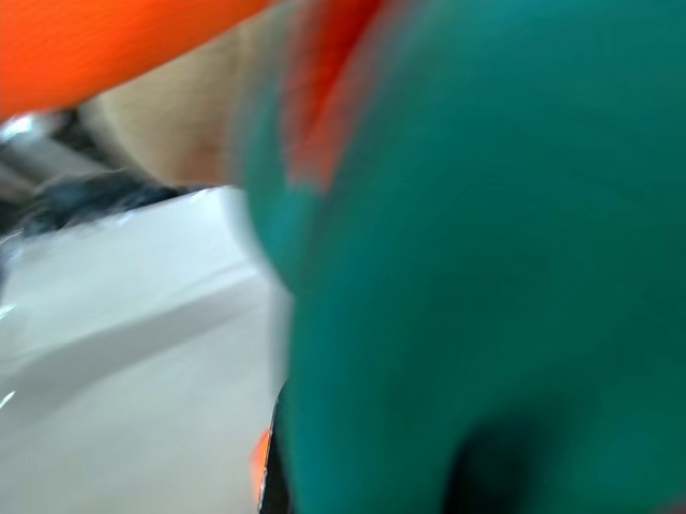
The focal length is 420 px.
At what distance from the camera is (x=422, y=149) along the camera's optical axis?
4.9cm

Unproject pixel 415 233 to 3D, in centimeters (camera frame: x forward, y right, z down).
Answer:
(5.1, 0.9, -0.3)

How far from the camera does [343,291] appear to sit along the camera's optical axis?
0.054 metres

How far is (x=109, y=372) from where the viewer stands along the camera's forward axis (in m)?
0.365

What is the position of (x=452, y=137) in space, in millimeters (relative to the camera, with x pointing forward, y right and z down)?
(48, 13, -13)

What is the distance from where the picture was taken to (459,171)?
0.160 ft

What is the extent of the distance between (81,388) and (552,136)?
0.406 m

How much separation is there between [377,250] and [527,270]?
0.71 inches

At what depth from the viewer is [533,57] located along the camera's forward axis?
45 millimetres

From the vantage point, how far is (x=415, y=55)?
0.155ft

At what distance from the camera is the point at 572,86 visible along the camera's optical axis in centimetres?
4.5

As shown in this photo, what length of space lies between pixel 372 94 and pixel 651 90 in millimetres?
30

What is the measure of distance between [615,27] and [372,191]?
0.104 ft

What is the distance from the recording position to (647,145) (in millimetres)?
45

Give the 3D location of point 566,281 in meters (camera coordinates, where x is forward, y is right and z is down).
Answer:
(0.049, 0.027, 0.003)

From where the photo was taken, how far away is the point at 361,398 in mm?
56

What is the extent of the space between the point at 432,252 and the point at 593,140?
21 mm
